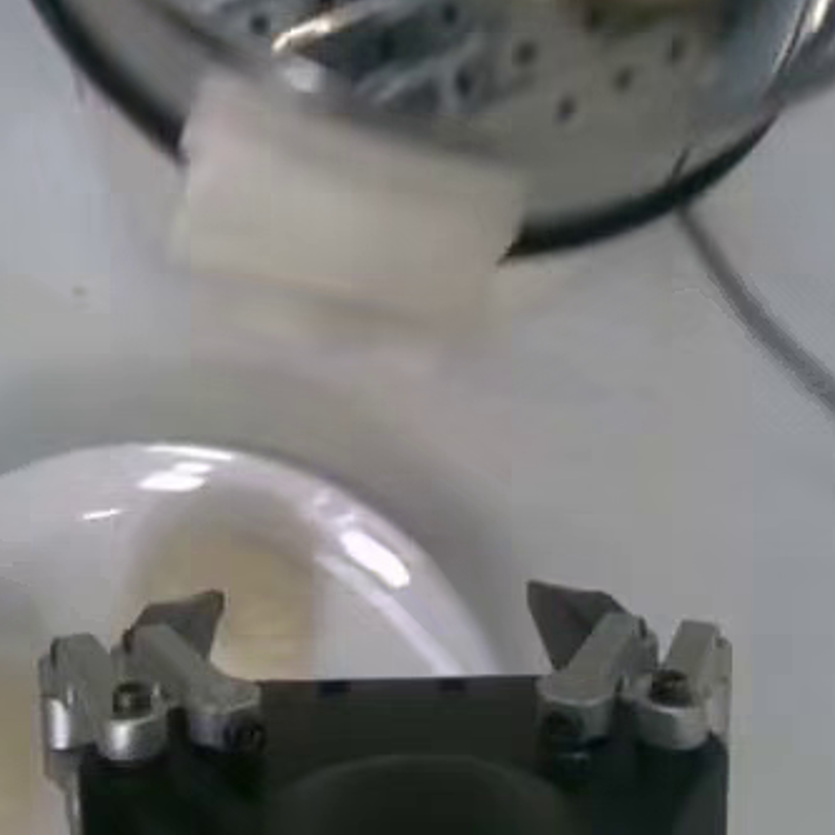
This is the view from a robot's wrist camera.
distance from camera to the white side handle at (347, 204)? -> 20.0 cm
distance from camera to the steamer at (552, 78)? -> 27.2 cm
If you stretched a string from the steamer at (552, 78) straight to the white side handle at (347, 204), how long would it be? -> 11.6 cm
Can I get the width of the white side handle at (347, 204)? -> 4.1 cm
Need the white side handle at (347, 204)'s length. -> 7.9 cm
